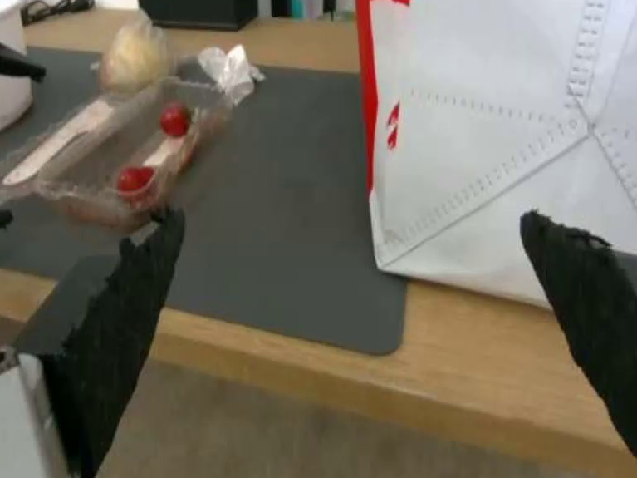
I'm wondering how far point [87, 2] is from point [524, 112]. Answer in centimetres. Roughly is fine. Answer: 103 cm.
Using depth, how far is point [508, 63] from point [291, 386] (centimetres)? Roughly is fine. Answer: 19 cm.
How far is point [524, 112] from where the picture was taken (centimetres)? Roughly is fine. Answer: 21 cm.
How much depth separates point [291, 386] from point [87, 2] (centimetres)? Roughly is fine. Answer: 67 cm.
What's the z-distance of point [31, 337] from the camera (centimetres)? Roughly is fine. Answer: 8 cm.
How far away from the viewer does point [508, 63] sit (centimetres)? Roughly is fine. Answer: 21 cm.
